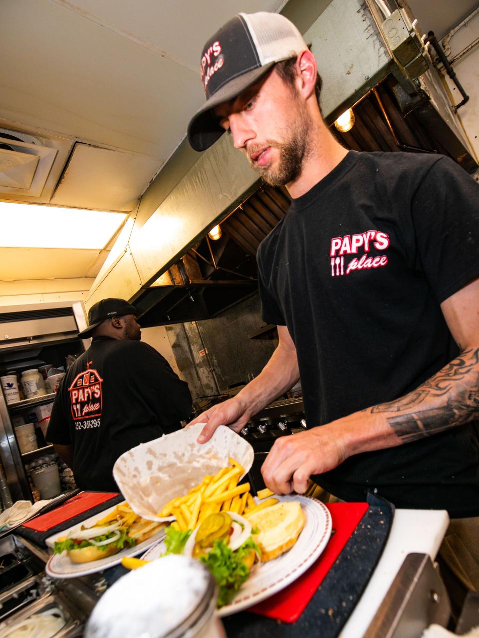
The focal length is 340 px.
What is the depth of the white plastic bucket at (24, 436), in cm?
361.5
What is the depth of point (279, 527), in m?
0.69
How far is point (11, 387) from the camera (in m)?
3.58
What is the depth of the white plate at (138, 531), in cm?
90.4
